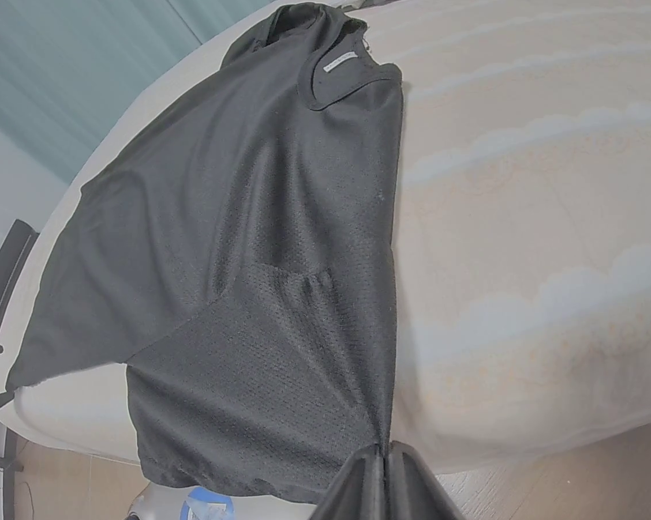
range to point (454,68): 174 mm
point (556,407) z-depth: 76 mm
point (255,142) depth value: 205 mm
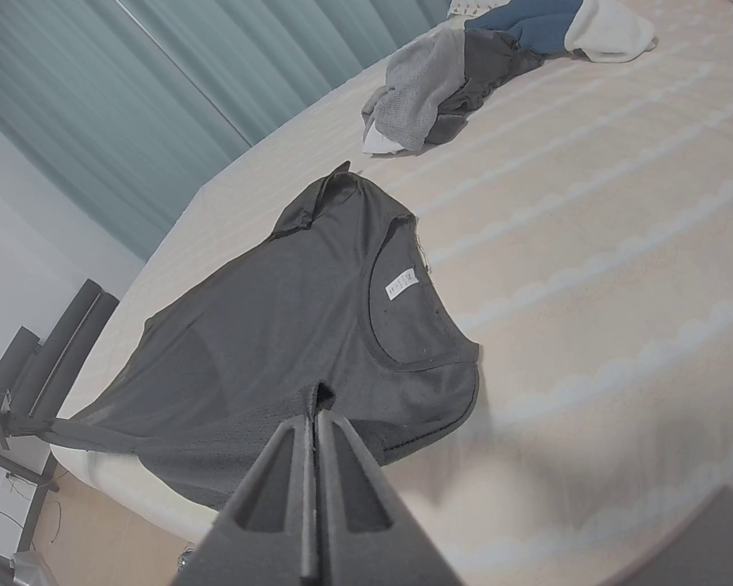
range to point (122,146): 1420 mm
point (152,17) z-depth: 899 mm
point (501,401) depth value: 180 mm
